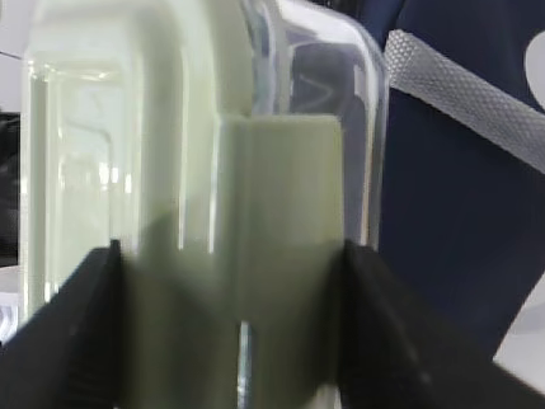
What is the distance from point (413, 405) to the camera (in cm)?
7.4

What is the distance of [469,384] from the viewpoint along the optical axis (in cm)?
7.6

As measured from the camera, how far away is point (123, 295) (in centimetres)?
10.4

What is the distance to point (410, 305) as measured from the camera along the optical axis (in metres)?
0.095

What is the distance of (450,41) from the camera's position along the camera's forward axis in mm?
208

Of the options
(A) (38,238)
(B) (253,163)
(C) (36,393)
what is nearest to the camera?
(C) (36,393)

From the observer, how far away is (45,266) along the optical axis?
143mm

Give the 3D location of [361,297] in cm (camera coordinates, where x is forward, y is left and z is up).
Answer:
(9.8, -1.3, -1.4)

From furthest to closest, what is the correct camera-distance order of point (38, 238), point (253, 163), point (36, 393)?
point (38, 238), point (253, 163), point (36, 393)

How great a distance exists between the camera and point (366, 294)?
9.7 centimetres

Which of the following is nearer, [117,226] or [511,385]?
[511,385]

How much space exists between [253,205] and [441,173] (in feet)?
0.443

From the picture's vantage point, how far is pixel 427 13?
0.671ft

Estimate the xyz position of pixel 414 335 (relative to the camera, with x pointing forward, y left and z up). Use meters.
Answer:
(0.087, -0.019, -0.017)

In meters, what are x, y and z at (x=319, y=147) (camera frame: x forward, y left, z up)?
(0.097, -0.007, 0.009)

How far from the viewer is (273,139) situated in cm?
9.3

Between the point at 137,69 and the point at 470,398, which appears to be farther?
the point at 137,69

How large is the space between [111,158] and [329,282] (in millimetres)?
44

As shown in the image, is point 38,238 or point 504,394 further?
point 38,238

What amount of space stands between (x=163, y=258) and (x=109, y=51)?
37 millimetres

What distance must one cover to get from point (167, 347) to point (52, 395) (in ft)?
0.101

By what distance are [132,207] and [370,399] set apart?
1.84 inches

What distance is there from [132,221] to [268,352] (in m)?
0.030
